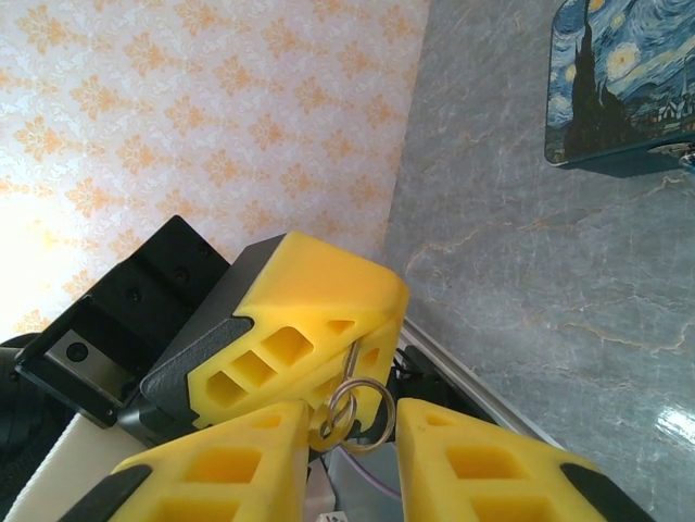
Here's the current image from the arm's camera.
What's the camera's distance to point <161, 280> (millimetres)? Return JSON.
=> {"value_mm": 149}
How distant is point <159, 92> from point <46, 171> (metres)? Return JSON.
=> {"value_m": 0.193}
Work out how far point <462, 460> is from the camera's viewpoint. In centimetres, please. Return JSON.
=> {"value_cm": 7.2}
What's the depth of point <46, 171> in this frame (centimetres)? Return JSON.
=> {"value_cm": 59.6}
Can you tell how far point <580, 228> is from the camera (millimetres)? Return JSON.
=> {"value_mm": 379}
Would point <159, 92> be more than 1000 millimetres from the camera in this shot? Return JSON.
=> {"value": false}
